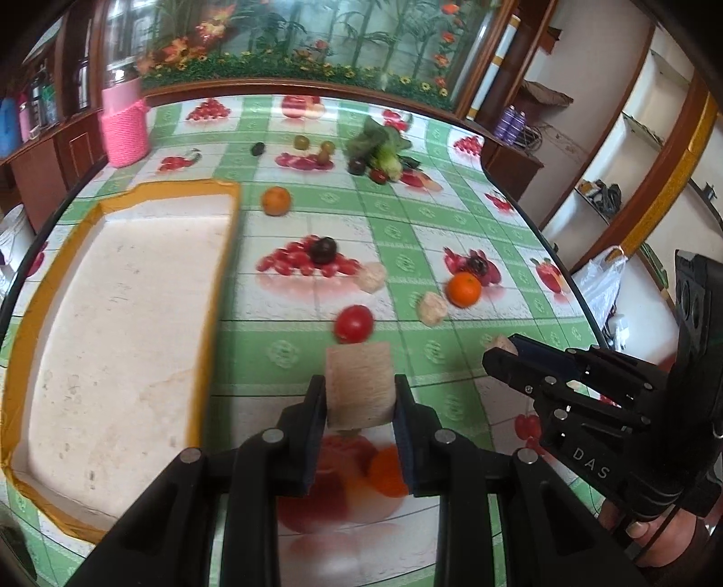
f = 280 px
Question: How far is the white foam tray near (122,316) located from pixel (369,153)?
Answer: 38.0 centimeters.

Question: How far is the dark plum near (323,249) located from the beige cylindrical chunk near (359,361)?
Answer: 15.3 centimeters.

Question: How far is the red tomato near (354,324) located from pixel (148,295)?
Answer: 17.5 centimeters.

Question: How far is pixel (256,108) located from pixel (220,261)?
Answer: 44.4 centimeters.

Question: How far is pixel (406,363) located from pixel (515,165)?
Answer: 157.7 centimeters.

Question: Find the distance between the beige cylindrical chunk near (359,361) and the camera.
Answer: 10.6 centimeters.

